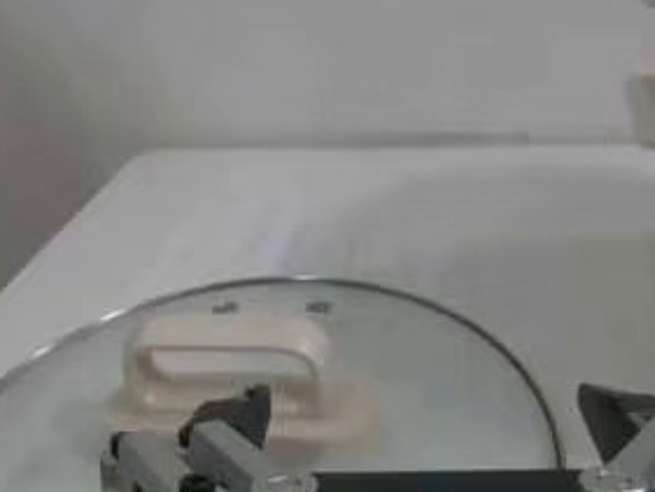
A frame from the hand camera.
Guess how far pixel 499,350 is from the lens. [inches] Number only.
15.4
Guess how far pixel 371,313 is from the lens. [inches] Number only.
17.0
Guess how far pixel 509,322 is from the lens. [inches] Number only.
16.6
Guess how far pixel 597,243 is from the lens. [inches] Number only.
19.4
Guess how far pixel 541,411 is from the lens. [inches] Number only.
13.9
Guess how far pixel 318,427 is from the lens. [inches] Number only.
12.5
